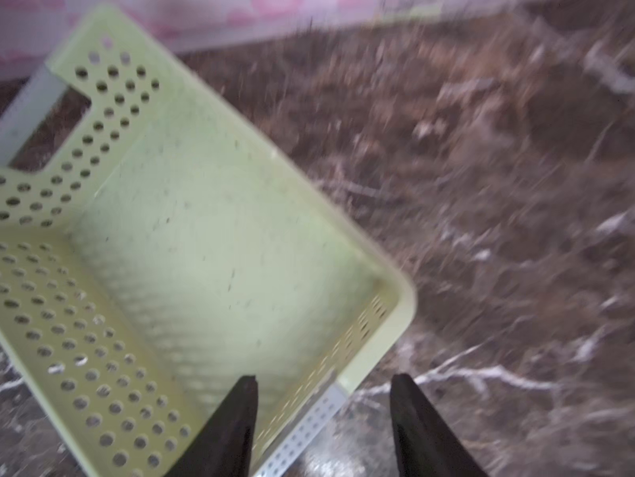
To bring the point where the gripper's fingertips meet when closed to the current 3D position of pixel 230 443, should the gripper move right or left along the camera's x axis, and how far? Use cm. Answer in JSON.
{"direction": "left", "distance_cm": 2.5}

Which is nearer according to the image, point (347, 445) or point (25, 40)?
point (347, 445)

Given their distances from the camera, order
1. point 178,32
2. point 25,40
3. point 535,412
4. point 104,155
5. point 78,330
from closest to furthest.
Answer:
point 535,412 < point 78,330 < point 104,155 < point 178,32 < point 25,40

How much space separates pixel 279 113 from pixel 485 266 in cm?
22.1

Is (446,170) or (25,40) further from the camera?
(25,40)

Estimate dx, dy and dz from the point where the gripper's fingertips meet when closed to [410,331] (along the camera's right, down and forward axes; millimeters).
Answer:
(76, 21, 124)

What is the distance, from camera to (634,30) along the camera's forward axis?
0.703 ft

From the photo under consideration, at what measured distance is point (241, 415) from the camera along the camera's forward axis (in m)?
0.079

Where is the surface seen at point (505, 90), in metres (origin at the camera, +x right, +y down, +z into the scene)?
(0.160, -0.117, 0.226)

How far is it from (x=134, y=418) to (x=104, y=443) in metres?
0.023

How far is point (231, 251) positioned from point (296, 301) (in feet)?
0.245

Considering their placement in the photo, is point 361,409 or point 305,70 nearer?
point 361,409

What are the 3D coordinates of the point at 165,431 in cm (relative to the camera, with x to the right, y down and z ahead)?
(-11.8, 14.0, 20.8)

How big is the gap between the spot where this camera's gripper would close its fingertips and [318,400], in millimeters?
55

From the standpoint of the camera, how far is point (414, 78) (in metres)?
0.239

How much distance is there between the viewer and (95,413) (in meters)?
0.184

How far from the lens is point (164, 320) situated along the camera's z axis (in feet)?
0.828

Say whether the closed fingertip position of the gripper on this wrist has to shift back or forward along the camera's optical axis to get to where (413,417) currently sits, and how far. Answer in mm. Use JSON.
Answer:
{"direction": "back", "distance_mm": 23}

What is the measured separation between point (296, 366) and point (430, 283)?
131 millimetres

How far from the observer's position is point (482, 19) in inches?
9.24

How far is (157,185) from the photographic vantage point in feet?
0.879

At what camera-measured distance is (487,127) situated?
22.5 cm

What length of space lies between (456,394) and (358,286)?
0.109m

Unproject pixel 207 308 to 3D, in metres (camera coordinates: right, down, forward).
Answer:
(-0.101, 0.060, 0.246)

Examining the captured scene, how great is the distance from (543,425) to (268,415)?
215mm

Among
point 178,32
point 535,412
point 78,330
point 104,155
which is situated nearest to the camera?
point 535,412

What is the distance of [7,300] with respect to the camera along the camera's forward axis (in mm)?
201
